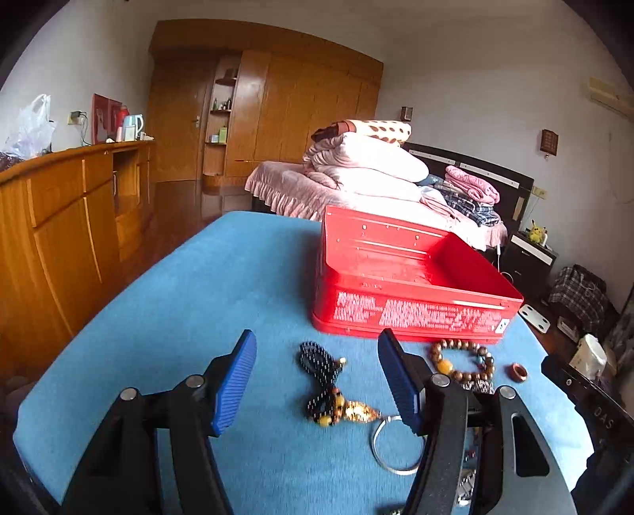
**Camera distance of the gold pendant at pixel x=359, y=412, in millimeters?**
About 147 millimeters

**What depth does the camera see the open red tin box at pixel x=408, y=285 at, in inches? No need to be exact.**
About 8 inches

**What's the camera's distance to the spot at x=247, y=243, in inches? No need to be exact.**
About 15 inches

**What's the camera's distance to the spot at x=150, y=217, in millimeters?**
About 1777 millimeters

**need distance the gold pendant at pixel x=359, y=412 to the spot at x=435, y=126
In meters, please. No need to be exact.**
About 3.41 meters

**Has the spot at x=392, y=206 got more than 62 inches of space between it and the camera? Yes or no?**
No

